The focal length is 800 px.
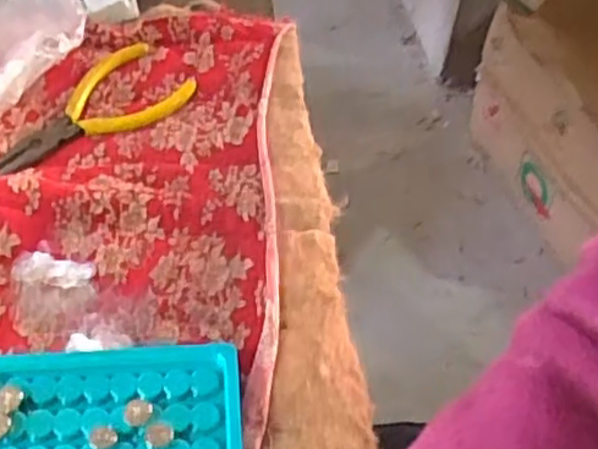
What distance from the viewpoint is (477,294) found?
1220 mm

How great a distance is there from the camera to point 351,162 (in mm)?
1403

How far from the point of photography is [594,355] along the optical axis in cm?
33.6

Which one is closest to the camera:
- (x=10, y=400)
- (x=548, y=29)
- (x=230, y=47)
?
(x=10, y=400)

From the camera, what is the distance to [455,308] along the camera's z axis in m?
1.21

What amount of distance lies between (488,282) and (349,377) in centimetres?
90.0

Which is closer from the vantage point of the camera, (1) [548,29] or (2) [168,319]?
(2) [168,319]

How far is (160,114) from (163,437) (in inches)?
8.07

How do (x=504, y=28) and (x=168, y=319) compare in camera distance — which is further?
(x=504, y=28)

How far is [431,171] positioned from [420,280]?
9.54 inches

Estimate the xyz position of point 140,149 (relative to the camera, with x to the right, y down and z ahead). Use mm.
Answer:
(-89, -42, 443)

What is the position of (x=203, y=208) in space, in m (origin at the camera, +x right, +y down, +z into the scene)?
(-0.050, -0.008, 0.420)

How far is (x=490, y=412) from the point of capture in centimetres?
32.8

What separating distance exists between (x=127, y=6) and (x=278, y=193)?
0.17 meters

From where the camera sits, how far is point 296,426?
1.144ft

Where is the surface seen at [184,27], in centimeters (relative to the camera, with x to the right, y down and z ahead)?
(-7.2, -12.3, 49.9)

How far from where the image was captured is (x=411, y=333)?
1181mm

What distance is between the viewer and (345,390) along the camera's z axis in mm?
369

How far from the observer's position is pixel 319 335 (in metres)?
0.38

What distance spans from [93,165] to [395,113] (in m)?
1.09

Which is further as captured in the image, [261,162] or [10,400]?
[261,162]

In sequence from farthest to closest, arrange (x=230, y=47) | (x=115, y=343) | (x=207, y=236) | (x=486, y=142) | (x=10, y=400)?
(x=486, y=142), (x=230, y=47), (x=207, y=236), (x=115, y=343), (x=10, y=400)

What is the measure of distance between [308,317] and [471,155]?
1060 millimetres
